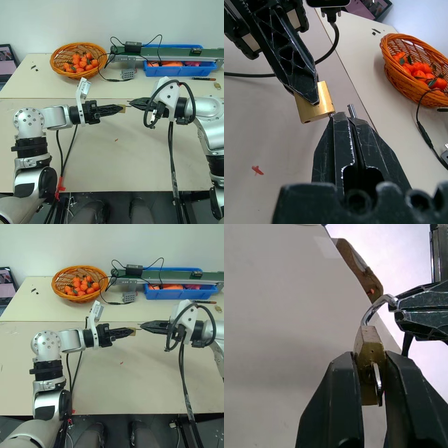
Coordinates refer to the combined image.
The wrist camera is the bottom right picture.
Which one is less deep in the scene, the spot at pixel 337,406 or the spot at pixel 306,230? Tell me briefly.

That would be the spot at pixel 337,406.

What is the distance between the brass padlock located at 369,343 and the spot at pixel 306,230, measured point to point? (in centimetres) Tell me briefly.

The distance is about 53.2 cm.

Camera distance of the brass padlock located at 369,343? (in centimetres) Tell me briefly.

It's about 9.6 cm away.

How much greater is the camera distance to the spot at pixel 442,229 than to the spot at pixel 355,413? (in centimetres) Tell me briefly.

It's 10.5 cm deeper.

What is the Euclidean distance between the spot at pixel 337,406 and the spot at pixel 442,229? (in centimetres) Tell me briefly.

Roughly 15.0 cm in a straight line.

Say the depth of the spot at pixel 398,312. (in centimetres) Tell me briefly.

It's about 10.8 cm away.

